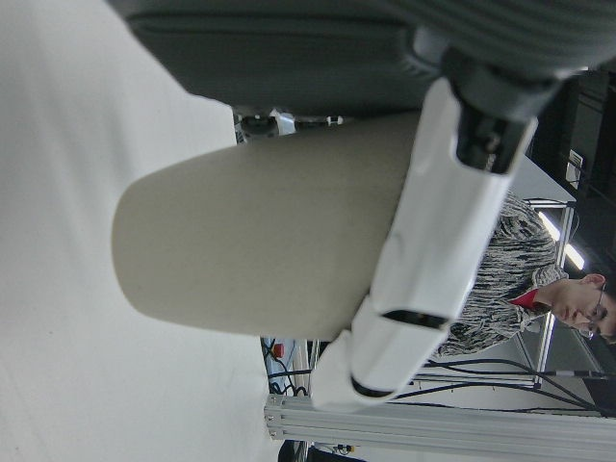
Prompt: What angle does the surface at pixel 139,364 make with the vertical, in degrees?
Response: 90

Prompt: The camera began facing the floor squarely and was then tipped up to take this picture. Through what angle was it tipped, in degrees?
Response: 80

